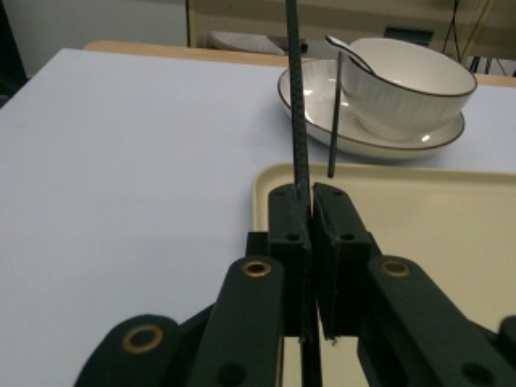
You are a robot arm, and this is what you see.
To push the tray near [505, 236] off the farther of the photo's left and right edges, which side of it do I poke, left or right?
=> right
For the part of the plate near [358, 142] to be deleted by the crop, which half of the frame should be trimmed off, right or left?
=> right
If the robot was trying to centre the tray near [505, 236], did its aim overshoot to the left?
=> yes
